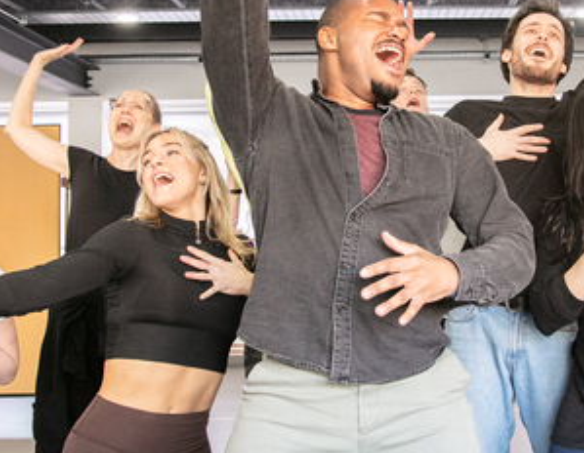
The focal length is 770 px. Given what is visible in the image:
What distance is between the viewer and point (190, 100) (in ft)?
29.6

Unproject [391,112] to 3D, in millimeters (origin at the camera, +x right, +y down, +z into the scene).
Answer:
(202, -231, 1529)

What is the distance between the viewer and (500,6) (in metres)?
7.36

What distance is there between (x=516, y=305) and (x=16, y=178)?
4.90 m

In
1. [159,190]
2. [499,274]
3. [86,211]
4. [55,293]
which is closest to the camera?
[499,274]

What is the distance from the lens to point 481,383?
203cm

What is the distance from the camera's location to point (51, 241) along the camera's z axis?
19.7ft

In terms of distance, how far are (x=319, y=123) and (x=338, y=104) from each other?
3.6 inches

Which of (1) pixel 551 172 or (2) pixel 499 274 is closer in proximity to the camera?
(2) pixel 499 274

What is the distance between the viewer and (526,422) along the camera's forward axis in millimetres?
2040

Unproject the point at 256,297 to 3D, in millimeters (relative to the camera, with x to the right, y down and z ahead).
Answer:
(-62, 127, 1419)

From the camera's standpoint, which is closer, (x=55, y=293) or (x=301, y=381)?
(x=301, y=381)

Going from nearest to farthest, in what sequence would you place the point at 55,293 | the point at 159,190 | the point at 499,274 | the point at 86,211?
the point at 499,274 < the point at 55,293 < the point at 159,190 < the point at 86,211

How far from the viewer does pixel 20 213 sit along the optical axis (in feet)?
19.9

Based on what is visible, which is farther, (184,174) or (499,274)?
(184,174)

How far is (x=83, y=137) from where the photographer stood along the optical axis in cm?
898

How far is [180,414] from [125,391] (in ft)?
0.47

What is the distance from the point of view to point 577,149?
1.93 m

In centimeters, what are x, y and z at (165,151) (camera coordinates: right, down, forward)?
(-35, -21, 214)

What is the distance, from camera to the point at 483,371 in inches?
80.2

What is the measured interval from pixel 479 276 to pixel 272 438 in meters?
0.46

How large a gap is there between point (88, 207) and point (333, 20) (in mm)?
1552

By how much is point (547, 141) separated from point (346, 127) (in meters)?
0.79
